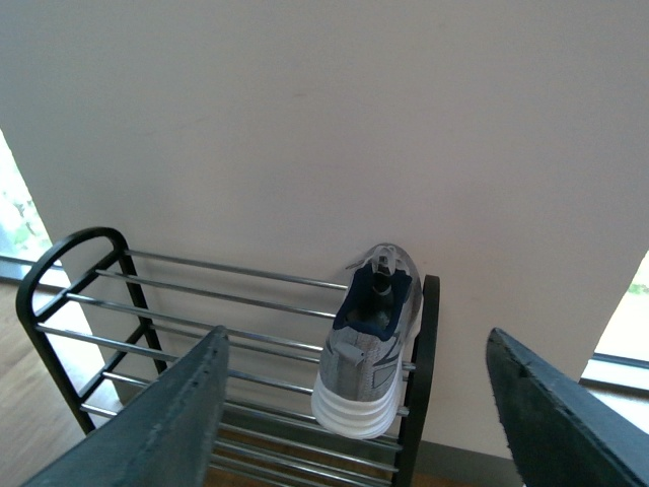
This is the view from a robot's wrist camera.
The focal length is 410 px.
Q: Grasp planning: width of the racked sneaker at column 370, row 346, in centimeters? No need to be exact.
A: 7 cm
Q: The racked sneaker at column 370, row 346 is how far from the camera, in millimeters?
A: 337 mm
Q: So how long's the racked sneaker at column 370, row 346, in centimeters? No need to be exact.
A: 21 cm
